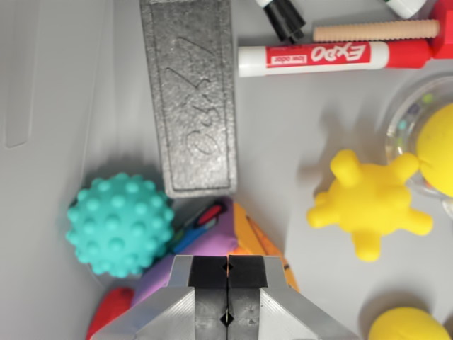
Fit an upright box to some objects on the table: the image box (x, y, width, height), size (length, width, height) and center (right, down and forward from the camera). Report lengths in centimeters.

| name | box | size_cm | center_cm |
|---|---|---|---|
| yellow knobby toy | [307, 150, 125, 111] | [7.2, 5.8, 6.2] | [9.0, 1.6, 23.6] |
| ribbed wooden stick | [314, 20, 126, 22] | [7.5, 1.1, 1.6] | [9.3, -8.7, 22.7] |

